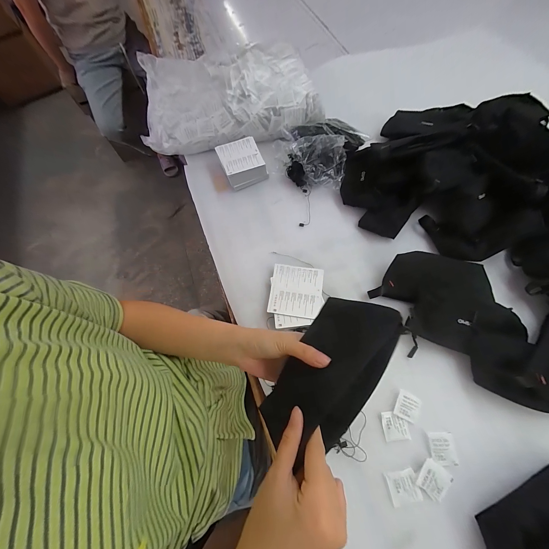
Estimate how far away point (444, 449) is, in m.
0.368
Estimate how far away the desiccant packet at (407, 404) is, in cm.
39.2
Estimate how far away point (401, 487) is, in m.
0.350
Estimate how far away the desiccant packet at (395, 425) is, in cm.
38.3
